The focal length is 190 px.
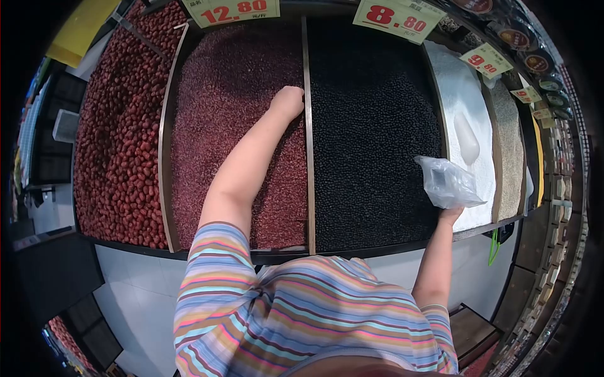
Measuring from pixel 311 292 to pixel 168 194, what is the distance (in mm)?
448

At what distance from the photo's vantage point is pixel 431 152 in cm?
43.7

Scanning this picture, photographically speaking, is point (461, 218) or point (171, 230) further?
point (461, 218)

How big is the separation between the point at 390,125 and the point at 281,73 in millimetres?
312

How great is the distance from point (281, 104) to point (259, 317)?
1.235 ft

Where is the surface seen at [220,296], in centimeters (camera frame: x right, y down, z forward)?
(-9.2, 11.1, 17.5)

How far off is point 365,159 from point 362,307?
0.34 meters

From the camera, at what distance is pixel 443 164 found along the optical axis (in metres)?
0.34

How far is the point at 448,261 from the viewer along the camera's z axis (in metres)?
0.35

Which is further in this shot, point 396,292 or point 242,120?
point 242,120

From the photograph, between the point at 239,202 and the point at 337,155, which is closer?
the point at 239,202

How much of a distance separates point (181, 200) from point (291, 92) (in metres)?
0.39

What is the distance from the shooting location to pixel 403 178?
0.44 metres

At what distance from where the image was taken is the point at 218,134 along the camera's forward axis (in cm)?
43.6

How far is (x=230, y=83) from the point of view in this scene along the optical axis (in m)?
0.41

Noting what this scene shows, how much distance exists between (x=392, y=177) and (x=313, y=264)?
29.7cm

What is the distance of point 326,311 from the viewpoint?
0.22 metres

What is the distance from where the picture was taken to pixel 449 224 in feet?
1.36

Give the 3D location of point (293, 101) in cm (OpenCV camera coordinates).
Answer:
(-2.4, -20.2, 38.3)

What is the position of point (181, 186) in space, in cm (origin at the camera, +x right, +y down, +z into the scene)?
(-33.6, -2.3, 44.9)

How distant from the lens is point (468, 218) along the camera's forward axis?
52.1 cm

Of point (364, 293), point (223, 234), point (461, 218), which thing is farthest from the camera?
point (461, 218)

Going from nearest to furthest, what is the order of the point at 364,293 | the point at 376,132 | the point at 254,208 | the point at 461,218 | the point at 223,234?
the point at 223,234
the point at 364,293
the point at 376,132
the point at 254,208
the point at 461,218
